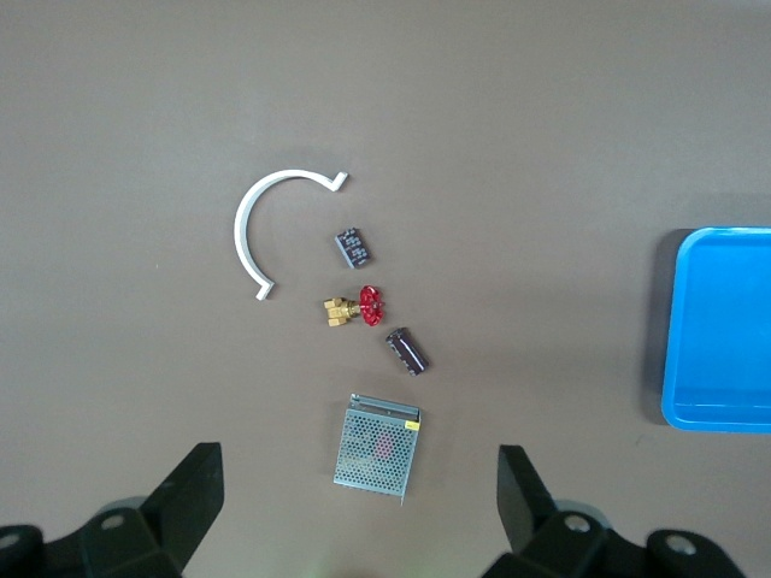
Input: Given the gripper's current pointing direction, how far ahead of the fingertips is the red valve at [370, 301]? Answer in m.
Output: Looks like 0.424 m.
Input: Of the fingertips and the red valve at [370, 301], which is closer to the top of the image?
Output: The red valve at [370, 301] is closer to the top edge than the fingertips.
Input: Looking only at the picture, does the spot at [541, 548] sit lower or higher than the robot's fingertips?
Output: The spot at [541, 548] is lower in the picture.
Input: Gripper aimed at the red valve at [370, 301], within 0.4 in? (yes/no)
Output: No
